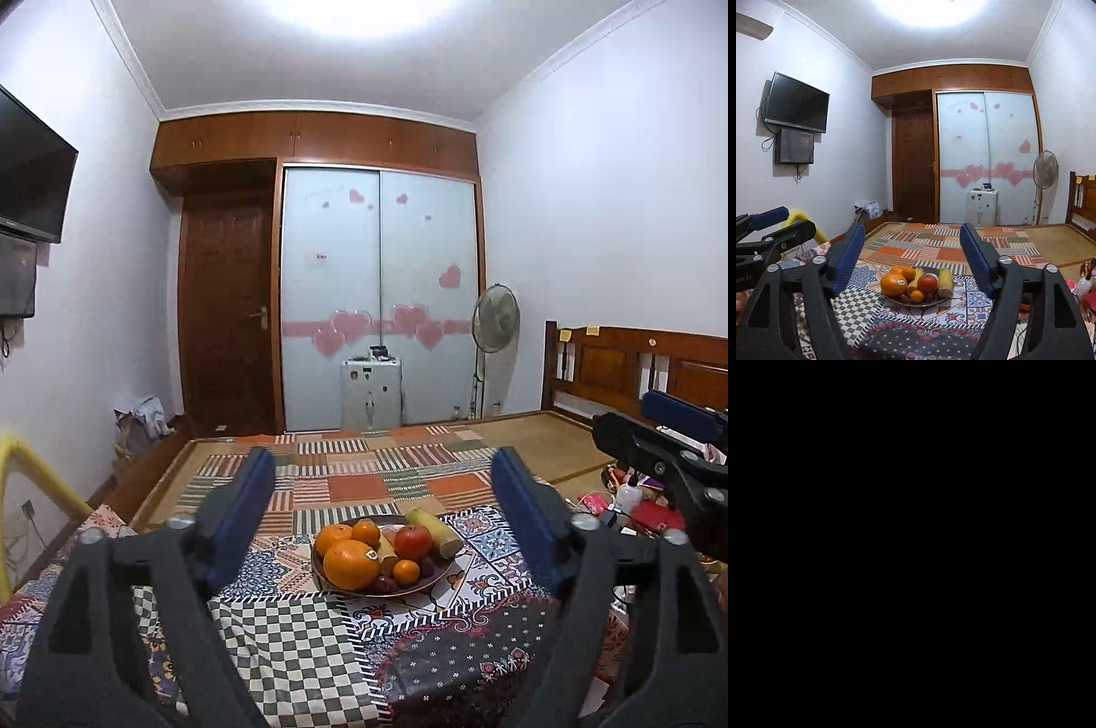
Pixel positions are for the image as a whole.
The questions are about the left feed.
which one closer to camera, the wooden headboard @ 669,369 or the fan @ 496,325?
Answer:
The wooden headboard
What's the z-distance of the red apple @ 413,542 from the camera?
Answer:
Approx. 0.38 metres
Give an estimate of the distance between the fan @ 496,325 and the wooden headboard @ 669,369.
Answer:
Approx. 1.13 metres
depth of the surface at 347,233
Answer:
Approx. 2.30 metres
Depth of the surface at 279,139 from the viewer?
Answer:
Approx. 2.07 metres
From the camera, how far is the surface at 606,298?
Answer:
Approx. 1.33 metres
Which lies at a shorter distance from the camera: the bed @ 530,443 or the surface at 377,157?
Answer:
The bed @ 530,443
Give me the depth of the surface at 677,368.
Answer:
Approx. 0.94 metres
